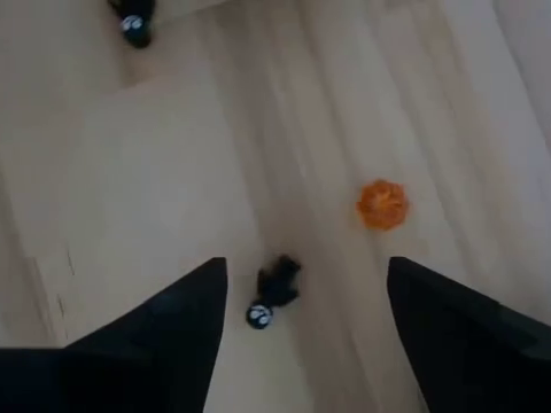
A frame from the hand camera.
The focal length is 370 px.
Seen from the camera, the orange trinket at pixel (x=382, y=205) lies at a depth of 0.17 metres.
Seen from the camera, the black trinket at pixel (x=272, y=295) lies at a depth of 0.17 metres.
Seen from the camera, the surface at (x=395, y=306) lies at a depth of 0.10 metres.
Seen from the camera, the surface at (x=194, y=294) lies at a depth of 0.08 metres.
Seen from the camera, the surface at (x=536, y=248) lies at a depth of 0.17 metres.
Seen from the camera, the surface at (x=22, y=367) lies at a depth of 0.04 metres.
